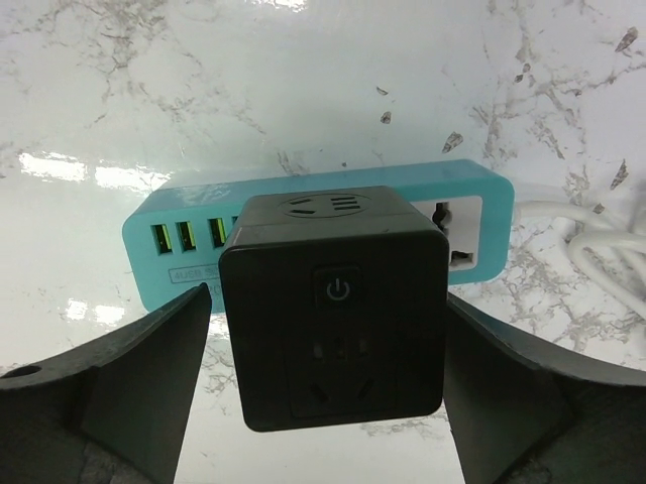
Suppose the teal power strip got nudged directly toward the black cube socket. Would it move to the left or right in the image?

right

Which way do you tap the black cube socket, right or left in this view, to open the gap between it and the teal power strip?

right

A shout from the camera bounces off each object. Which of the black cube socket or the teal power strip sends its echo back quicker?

the black cube socket

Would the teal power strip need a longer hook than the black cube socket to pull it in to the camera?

yes

